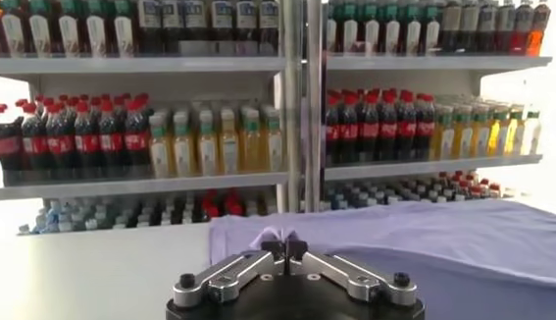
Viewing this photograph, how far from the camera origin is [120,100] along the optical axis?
1.064 m

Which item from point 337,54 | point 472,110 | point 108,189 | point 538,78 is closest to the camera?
point 108,189

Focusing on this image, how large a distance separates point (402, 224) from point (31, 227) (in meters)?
1.153

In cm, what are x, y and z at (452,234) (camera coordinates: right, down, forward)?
(24.5, 10.4, 46.1)

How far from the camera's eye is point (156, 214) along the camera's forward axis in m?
1.121

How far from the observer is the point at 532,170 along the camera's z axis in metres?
1.407

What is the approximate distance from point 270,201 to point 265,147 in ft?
0.826

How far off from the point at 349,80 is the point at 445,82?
1.564ft

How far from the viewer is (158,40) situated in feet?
3.129

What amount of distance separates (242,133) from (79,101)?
513mm

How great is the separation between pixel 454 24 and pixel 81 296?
4.217 ft

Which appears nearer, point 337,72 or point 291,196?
point 291,196

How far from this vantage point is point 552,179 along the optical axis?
1326mm

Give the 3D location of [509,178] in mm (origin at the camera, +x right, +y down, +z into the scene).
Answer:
(1041, 82, 1490)

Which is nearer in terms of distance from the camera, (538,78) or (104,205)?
(104,205)

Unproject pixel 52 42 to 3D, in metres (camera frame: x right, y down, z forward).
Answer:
(-0.643, -0.334, 0.893)

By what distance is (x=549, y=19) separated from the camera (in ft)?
3.915

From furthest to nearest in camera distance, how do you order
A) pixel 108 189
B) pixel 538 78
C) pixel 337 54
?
pixel 538 78 > pixel 337 54 > pixel 108 189

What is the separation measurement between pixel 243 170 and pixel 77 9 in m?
0.663

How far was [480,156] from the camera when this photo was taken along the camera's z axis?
120.3 centimetres

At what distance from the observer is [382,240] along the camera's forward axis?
44.0 centimetres

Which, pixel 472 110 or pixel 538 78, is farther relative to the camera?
pixel 538 78

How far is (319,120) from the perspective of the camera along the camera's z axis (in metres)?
0.926
